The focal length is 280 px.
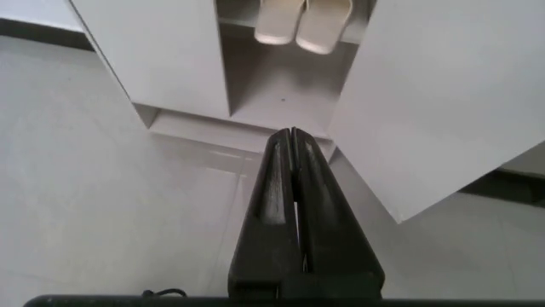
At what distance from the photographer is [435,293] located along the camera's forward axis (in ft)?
2.001

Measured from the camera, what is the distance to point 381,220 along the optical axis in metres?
0.681
